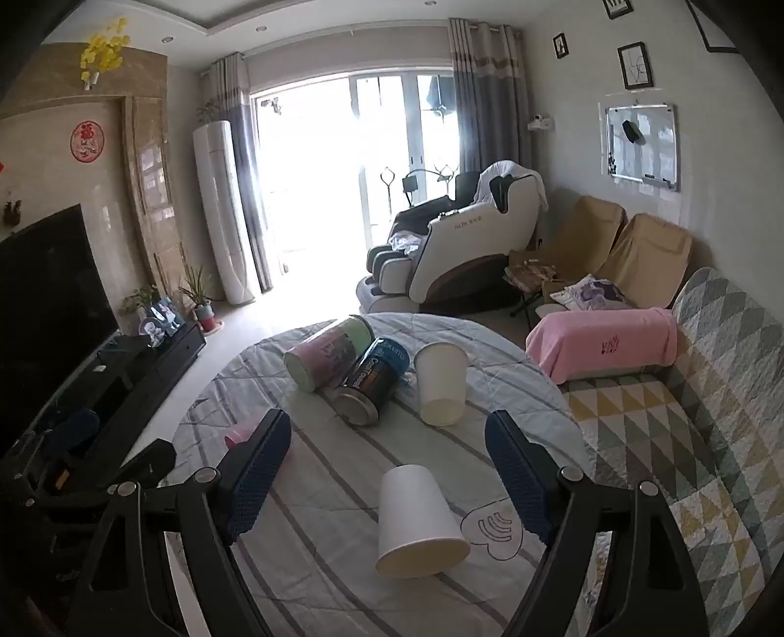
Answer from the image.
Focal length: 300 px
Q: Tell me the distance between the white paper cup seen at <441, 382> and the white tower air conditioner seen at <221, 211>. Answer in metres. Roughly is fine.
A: 2.60
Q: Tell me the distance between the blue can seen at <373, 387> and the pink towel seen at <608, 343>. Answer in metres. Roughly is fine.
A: 0.82
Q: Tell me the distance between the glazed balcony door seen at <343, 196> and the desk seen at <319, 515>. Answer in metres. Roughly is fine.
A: 3.17
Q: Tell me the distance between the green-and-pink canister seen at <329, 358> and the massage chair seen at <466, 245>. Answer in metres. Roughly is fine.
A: 1.53
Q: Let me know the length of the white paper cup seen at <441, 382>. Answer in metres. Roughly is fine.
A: 0.11
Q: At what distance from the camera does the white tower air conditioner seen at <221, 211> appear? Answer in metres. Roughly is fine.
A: 2.16
